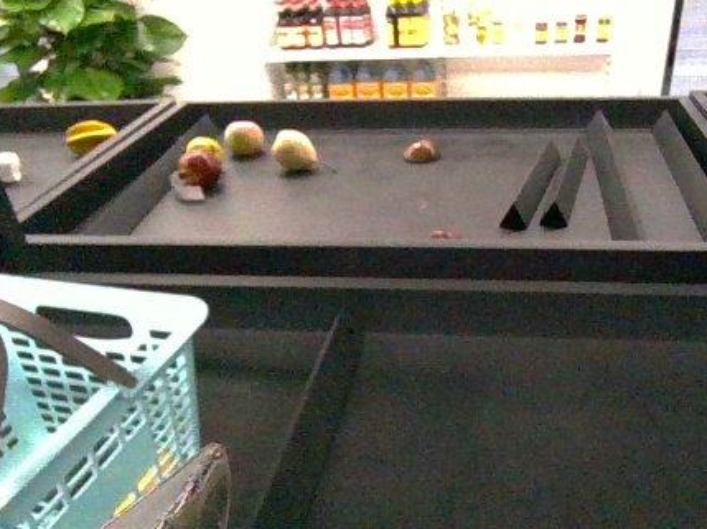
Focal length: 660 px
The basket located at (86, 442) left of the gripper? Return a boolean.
True

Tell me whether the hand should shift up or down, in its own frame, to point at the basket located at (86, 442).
Down

